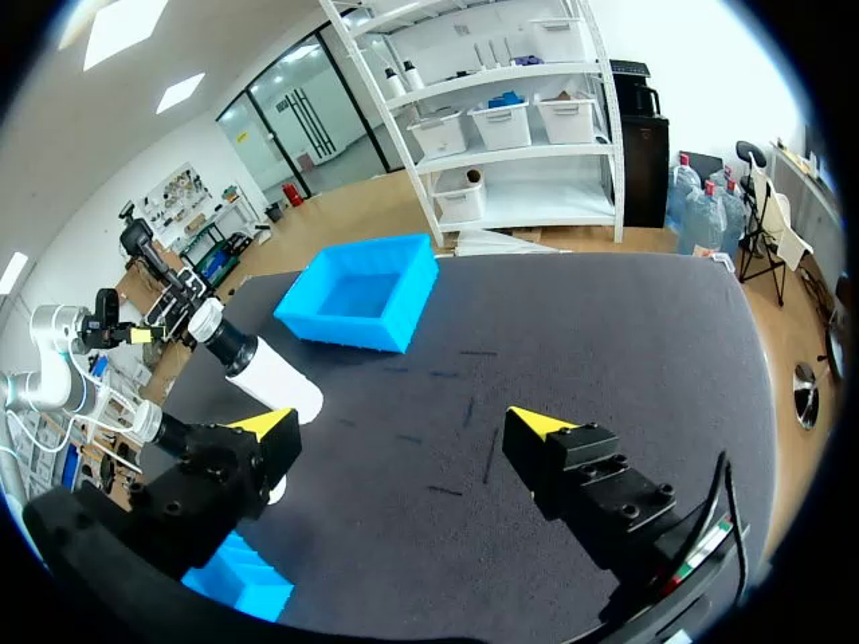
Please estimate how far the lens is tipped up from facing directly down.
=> Approx. 45°.
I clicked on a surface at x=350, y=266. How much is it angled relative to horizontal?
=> Approx. 82°.
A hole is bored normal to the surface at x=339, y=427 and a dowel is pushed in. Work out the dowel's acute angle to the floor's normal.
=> Approx. 0°.
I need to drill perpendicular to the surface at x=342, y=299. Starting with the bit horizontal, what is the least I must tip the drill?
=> Approx. 86°.
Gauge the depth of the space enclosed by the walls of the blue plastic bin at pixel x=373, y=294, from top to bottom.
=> Approx. 7 centimetres.
